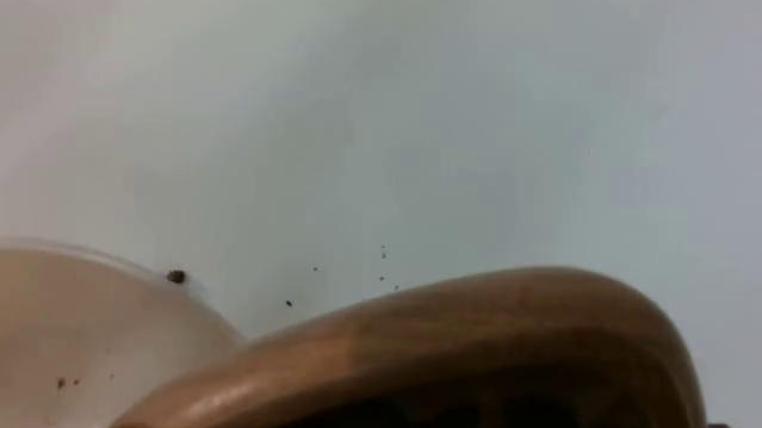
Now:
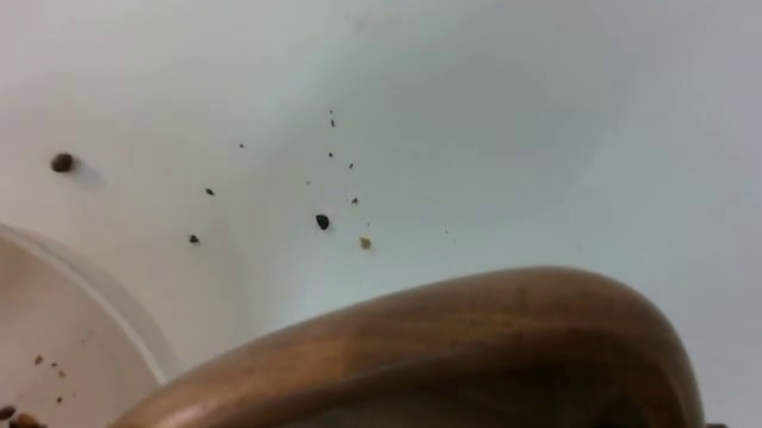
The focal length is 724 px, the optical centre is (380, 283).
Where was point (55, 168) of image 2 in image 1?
[172, 280]
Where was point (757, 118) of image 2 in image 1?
[673, 266]
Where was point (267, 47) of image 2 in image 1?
[343, 197]
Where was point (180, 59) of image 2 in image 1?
[278, 201]
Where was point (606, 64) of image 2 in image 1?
[575, 224]
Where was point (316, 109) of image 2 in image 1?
[377, 243]
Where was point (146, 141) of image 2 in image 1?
[248, 260]
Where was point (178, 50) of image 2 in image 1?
[276, 195]
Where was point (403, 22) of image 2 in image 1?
[439, 186]
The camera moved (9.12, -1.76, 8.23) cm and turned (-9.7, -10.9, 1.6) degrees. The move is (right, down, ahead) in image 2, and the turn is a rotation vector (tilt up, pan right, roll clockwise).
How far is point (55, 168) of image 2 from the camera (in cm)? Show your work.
In image 1: (172, 280)
Lens distortion: small
Without the rotation = (172, 280) rotated by (9.7, 10.9, -1.6) degrees = (312, 162)
Shift in x = 312 - 55 = 257 px
Pixels from centre = 312 - 380 = -68 px
Depth = (focal length * move right - pixels from centre * move ahead) / shift = (724 * 9.12 - (-68) * 8.23) / 257 = (6602.88 - (-559.64)) / 257 = 7162.52 / 257 = 27.9 cm
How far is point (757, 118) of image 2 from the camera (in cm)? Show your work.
In image 1: (673, 266)
Lens distortion: small
Without the rotation = (673, 266) rotated by (9.7, 10.9, -1.6) degrees = (855, 121)
Shift in x = 855 - 757 = 98 px
Pixels from centre = 855 - 380 = 475 px
Depth = (focal length * move right - pixels from centre * move ahead) / shift = (724 * 9.12 - 475 * 8.23) / 98 = (6602.88 - 3909.25) / 98 = 2693.63 / 98 = 27.5 cm
